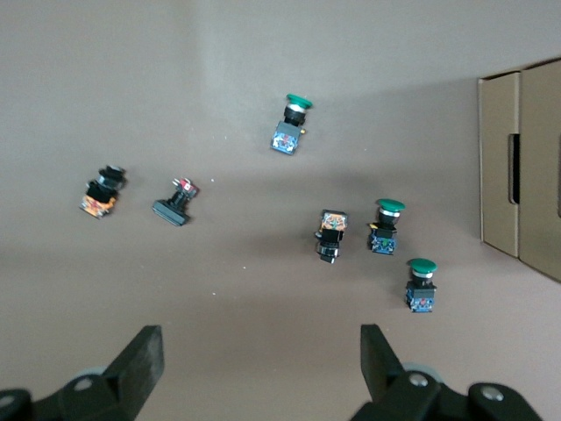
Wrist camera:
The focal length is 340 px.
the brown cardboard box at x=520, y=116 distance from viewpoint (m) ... 0.396
